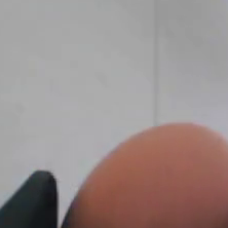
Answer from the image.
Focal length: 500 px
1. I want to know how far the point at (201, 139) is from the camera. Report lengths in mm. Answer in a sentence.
The point at (201, 139) sits about 108 millimetres away.
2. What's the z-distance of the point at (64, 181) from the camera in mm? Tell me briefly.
364 millimetres, roughly.
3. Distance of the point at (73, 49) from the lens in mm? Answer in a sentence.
I'd estimate 396 millimetres.
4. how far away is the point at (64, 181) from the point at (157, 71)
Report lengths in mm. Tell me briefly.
Straight line: 189 millimetres.
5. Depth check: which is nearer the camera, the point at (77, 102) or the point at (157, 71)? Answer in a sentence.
The point at (77, 102) is in front.
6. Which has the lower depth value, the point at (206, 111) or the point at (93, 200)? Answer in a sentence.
The point at (93, 200) is the nearer one.
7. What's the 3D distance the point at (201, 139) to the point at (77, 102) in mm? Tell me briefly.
287 millimetres
